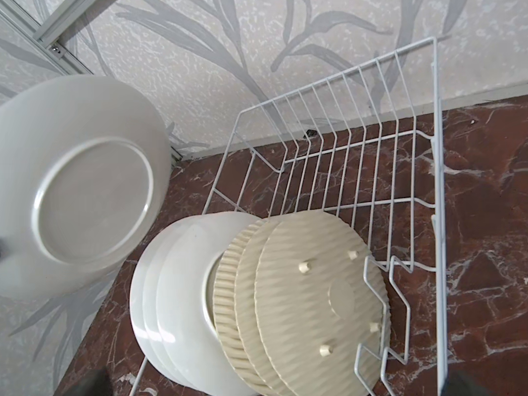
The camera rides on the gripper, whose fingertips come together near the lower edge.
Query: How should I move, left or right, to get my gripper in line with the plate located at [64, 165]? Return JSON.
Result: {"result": "left"}
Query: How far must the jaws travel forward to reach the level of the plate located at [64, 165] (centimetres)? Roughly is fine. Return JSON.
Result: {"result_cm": 17}
